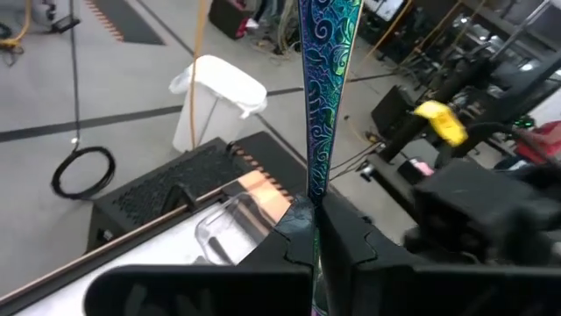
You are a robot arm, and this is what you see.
Along the camera's viewing axis, the patterned fork located at (326, 79) is 82 mm out.
The camera sees pixel (174, 122) at a depth of 2114 mm.
Between pixel (113, 46) and pixel (321, 203), the greater distance from the camera belongs to pixel (113, 46).
Pixel (221, 72) sits 1677 mm from the camera.
The patterned fork located at (326, 79) lies at a distance from pixel (538, 174) of about 219 mm.
